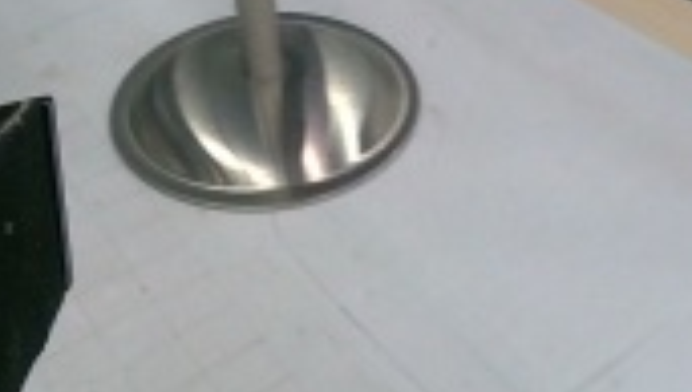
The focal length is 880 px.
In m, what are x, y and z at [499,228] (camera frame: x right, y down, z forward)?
(0.061, 0.012, 0.362)

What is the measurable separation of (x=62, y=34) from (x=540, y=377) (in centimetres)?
30.9

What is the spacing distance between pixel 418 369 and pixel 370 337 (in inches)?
0.85

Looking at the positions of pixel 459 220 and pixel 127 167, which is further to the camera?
pixel 127 167

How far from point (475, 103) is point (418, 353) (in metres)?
0.15

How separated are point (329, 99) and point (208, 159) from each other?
6.6cm

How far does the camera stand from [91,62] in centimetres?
44.9

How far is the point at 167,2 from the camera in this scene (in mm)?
490

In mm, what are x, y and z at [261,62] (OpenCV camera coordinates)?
(-39, -62, 401)

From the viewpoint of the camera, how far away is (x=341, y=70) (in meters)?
0.43

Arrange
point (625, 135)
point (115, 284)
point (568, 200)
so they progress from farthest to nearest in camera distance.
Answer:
1. point (625, 135)
2. point (568, 200)
3. point (115, 284)

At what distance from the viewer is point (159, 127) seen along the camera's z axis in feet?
1.32

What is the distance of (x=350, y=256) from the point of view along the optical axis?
35.2 centimetres

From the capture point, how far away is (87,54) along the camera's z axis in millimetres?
455

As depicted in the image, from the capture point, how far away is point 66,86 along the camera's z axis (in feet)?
1.42

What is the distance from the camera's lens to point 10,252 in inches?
3.35

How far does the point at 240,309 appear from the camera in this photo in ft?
1.10

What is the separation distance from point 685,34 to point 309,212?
0.23 metres

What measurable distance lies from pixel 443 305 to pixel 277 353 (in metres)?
0.06

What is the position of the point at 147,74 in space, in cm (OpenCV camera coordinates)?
(-10.0, -6.1, 43.5)

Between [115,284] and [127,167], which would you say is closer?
[115,284]

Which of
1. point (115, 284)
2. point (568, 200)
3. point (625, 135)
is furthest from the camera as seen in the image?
point (625, 135)
